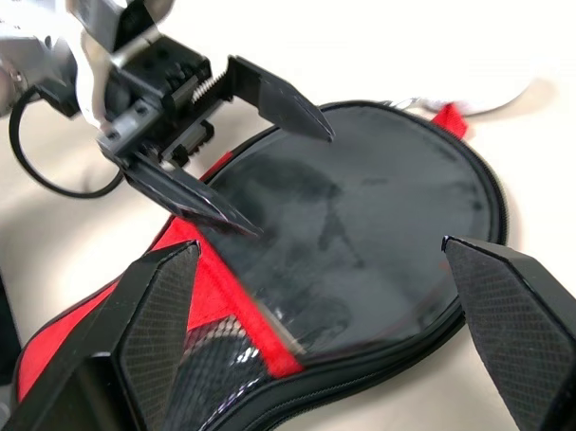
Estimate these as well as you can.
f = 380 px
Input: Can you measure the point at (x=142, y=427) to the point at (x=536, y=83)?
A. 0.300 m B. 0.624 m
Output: A.
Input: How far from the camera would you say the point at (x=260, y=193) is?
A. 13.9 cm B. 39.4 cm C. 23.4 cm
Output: C.
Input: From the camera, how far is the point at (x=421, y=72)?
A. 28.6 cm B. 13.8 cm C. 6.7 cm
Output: A.
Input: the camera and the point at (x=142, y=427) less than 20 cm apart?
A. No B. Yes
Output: B.
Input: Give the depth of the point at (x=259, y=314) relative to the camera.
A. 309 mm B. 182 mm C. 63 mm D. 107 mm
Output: B.
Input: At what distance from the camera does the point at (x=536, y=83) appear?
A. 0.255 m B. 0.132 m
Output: A.
